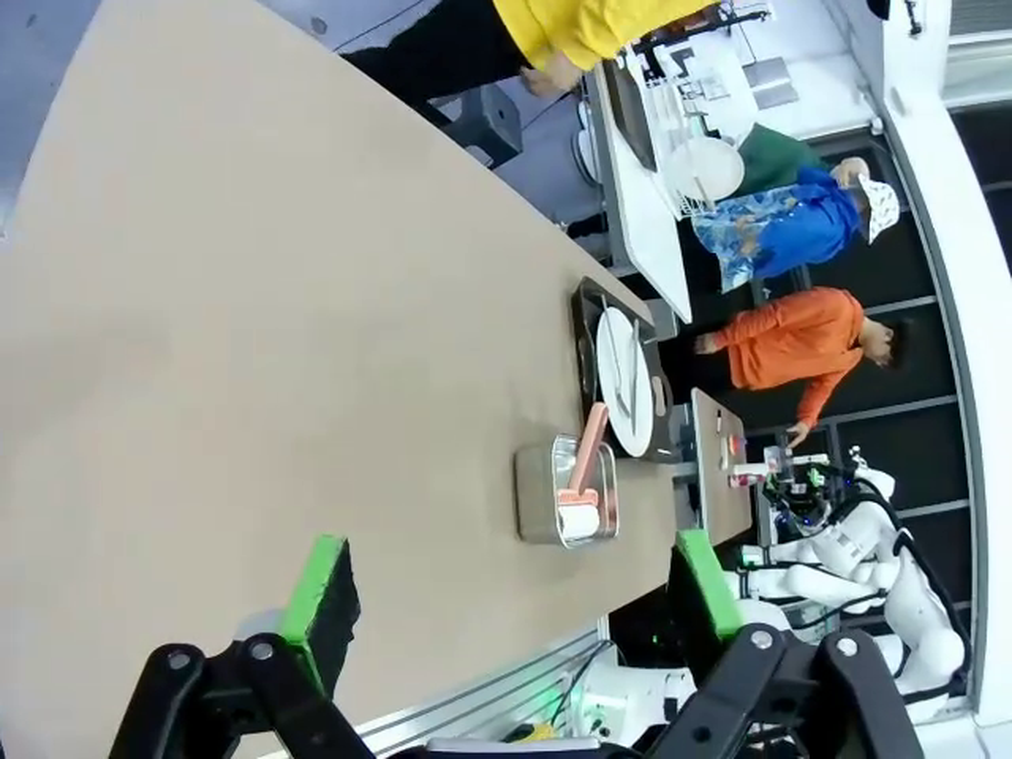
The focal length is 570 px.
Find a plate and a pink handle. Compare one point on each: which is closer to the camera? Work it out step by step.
Plate: pixel (634, 441), depth ≈ 96.3 cm
Pink handle: pixel (598, 411), depth ≈ 66.1 cm
Depths: 66.1 < 96.3
Closer: pink handle
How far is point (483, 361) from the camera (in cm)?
61.8
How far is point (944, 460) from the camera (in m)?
3.189
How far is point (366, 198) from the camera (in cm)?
49.5
